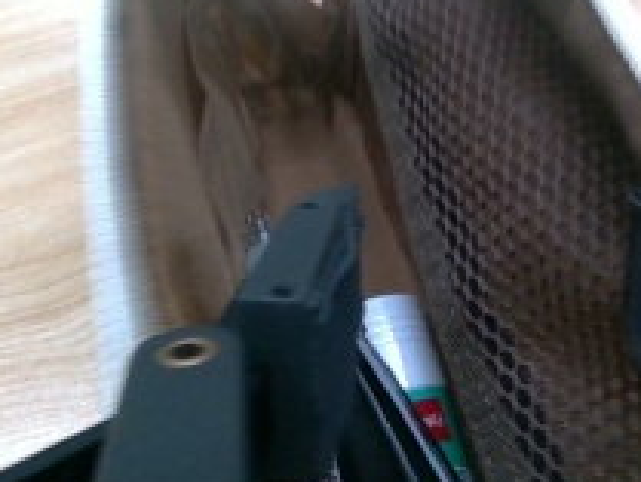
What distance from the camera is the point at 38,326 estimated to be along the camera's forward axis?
0.20m

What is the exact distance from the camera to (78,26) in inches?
9.90

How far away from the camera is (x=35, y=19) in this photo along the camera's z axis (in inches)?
9.96

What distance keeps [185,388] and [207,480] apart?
0.01 m

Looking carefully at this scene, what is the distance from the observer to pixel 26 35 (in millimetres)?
249

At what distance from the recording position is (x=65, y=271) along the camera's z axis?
205mm

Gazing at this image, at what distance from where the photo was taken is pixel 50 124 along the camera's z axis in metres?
0.23

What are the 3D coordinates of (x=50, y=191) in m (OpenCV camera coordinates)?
(-0.081, -0.015, 0.218)

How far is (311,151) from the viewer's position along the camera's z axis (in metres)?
0.22

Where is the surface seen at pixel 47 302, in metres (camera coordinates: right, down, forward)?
(-0.075, 0.017, 0.201)

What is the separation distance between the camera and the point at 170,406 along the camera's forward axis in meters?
0.07

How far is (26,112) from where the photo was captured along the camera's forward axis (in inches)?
9.18

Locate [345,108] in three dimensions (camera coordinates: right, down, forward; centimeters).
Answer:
(0.9, -4.4, 22.3)
